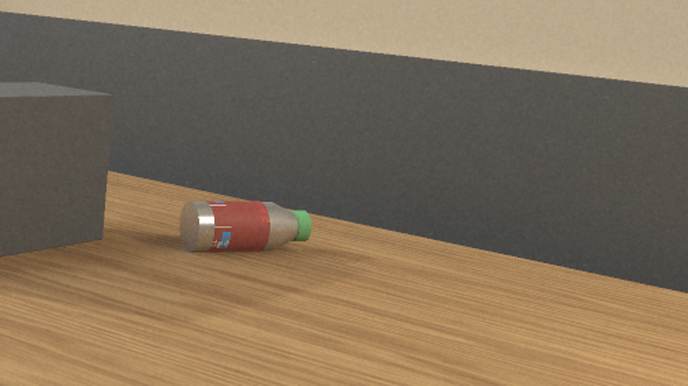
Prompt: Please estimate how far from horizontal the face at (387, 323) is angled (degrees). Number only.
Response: 0

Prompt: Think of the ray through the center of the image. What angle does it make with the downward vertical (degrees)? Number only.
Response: 81

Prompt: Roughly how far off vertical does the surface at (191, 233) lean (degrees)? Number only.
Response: 1

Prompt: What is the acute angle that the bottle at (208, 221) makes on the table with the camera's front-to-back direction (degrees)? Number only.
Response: 59

